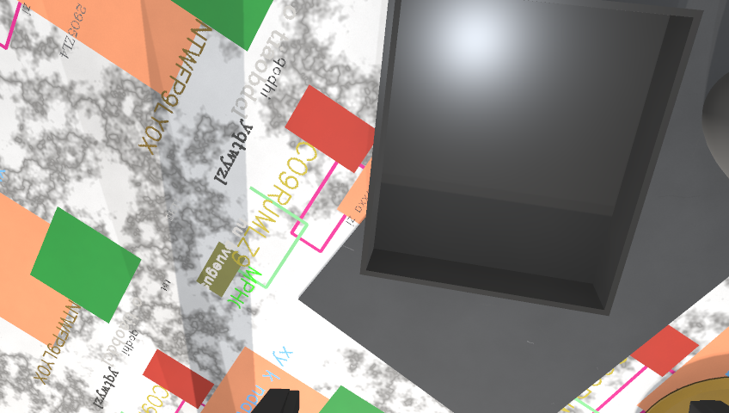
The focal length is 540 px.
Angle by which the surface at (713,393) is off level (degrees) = 2°
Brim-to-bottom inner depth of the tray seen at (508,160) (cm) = 3.2cm
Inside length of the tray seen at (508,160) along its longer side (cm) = 16.7cm
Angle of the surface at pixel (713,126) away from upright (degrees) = 7°
